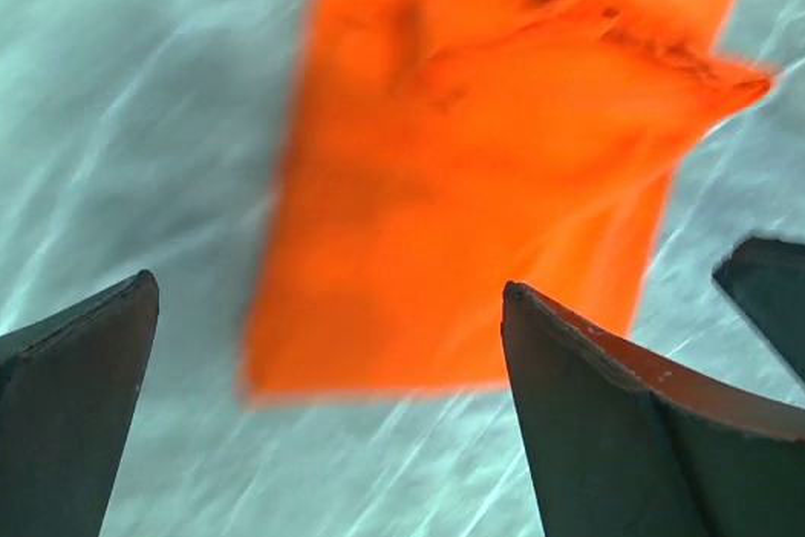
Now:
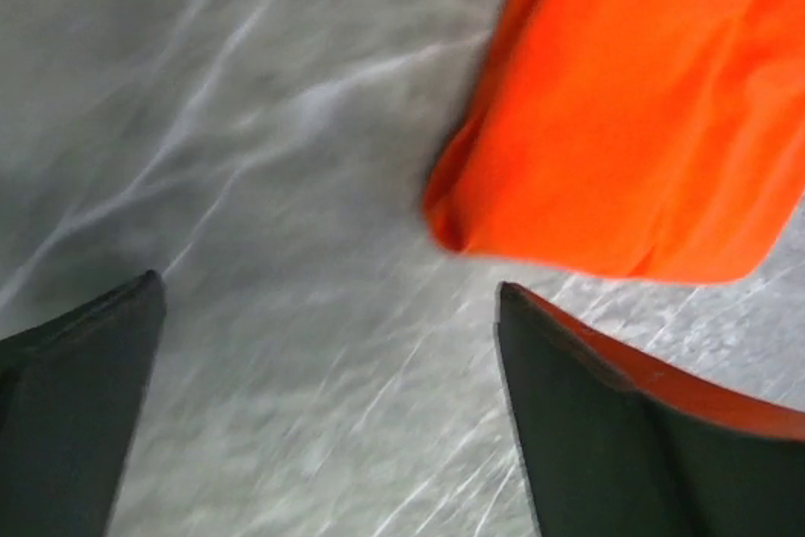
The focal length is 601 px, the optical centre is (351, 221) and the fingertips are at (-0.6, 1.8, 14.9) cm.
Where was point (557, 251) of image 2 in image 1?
[341, 381]
